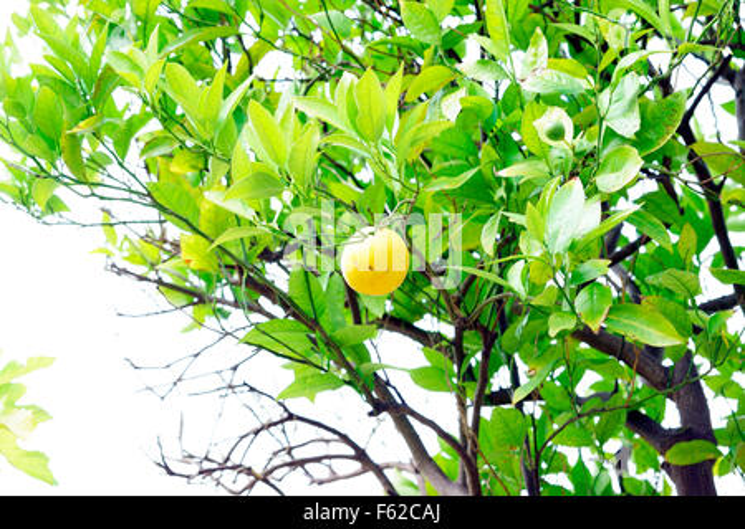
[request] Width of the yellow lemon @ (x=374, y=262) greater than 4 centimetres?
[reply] Yes.
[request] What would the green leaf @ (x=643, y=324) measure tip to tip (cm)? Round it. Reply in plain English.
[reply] 8 centimetres end to end.
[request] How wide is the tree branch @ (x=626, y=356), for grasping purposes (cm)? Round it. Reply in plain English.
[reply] Best guess: 3 centimetres.
